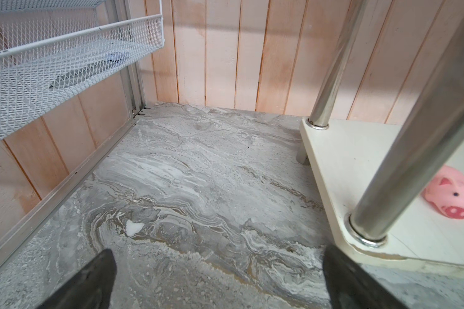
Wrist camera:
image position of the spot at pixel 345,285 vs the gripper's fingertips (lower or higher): lower
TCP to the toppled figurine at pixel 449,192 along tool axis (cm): 7
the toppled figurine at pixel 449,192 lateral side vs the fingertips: right
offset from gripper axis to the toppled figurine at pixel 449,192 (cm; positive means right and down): (19, 3)
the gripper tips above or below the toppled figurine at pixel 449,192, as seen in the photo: below
